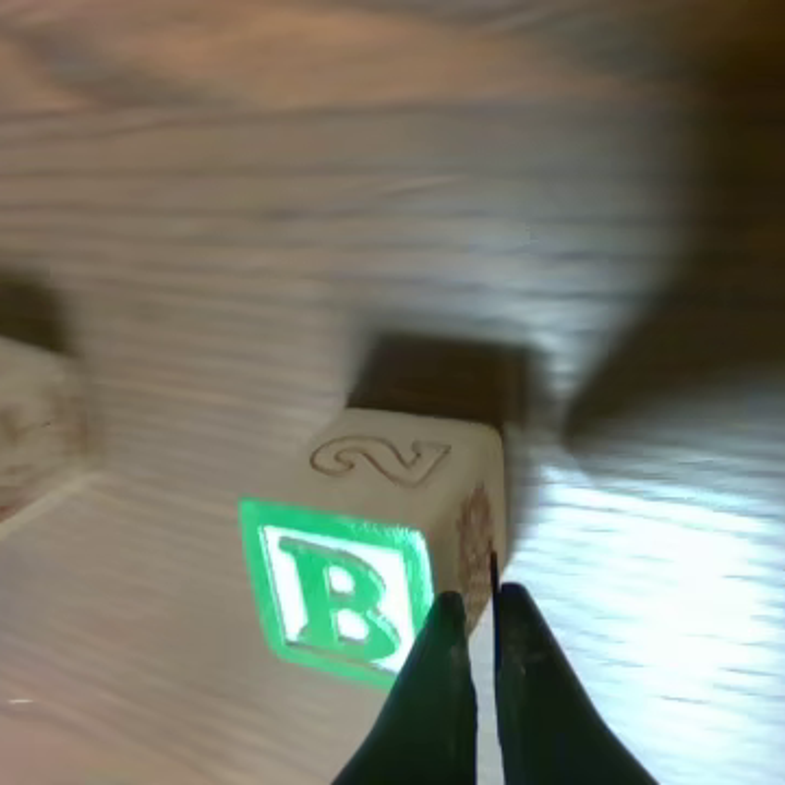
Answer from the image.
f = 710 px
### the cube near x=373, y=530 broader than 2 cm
yes

